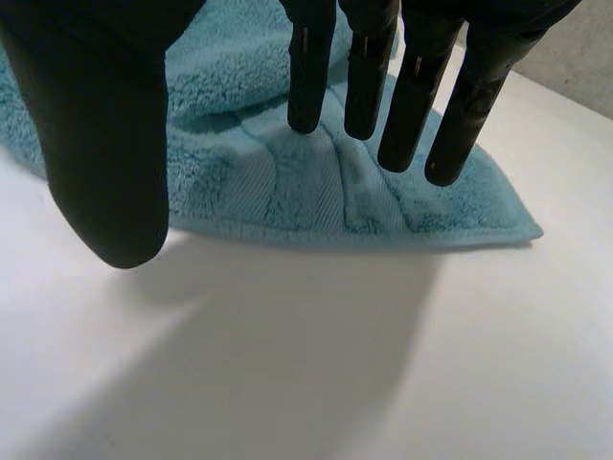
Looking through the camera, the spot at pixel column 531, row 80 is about 56.9 centimeters away.
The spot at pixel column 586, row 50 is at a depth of 52.1 centimeters.
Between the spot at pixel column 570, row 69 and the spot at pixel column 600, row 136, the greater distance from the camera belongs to the spot at pixel column 570, row 69.
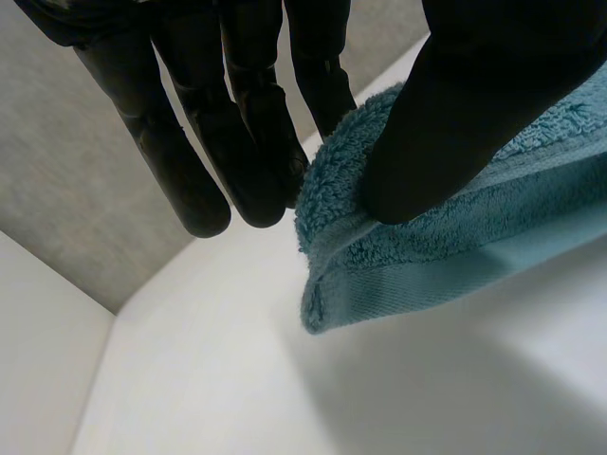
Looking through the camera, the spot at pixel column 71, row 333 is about 51.3 centimeters away.
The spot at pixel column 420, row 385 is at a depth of 18.2 centimeters.
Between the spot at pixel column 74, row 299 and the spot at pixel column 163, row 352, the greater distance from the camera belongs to the spot at pixel column 74, row 299.
